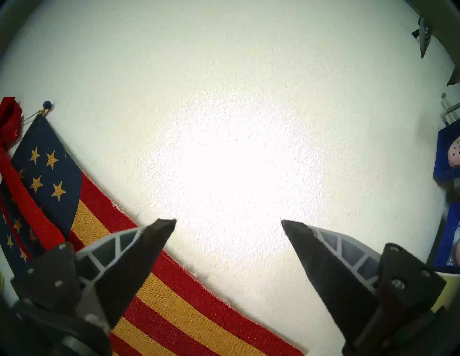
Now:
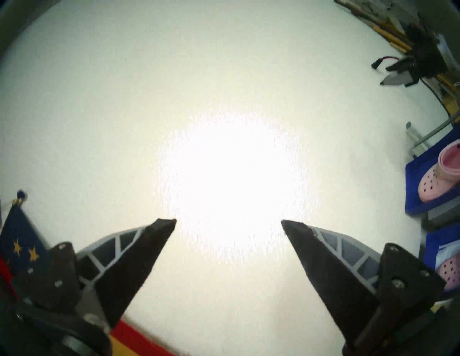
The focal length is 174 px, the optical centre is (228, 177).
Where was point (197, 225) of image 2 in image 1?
[219, 137]
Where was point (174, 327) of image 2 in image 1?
[182, 234]
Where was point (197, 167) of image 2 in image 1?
[225, 82]
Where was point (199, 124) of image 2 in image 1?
[232, 42]
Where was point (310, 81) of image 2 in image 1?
[352, 25]
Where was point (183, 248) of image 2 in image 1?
[203, 158]
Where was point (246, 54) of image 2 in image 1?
out of view
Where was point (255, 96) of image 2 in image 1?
[294, 25]
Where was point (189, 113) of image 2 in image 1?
[222, 32]
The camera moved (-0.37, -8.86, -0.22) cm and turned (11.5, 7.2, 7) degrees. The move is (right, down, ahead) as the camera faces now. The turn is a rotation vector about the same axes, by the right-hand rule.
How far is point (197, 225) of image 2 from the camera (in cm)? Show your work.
Same point in image 1: (219, 137)
Lens distortion: small
Corrected for the turn = (219, 137) rotated by (-11.5, -7.2, -7) degrees = (195, 175)
Disparity in y = 175 - 225 = -50 px
Pixels from centre = 175 - 177 = -2 px
Depth = (focal length · move down - pixels from centre · move ahead) / disparity = (174 · (-8.86) - (-2) · (-0.22)) / (-50) = (-1541.64 - 0.44) / (-50) = -1542.08 / (-50) = 30.8 cm
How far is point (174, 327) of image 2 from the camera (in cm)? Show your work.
Same point in image 1: (182, 234)
Lens distortion: too large to triangulate
Depth ≈ 24.4 cm
